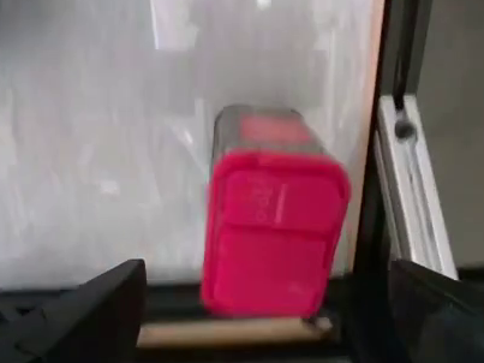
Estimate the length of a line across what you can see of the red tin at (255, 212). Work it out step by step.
True span ≈ 5.0 cm
Opposite edges: (207, 208), (344, 220)
Span in the image = √((344 - 207)² + (220 - 208)²) = 138 px
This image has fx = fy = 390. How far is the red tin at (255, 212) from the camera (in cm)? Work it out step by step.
Distance from the camera = focal length · true span / span in the image = 390 · 5.0 / 138 = 14.1 cm
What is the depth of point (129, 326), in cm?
9.2
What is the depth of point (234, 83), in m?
0.201
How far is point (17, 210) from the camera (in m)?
0.226
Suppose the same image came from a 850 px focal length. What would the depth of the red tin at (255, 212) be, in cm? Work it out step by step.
Distance from the camera = focal length · true span / span in the image = 850 · 5.0 / 138 = 30.8 cm
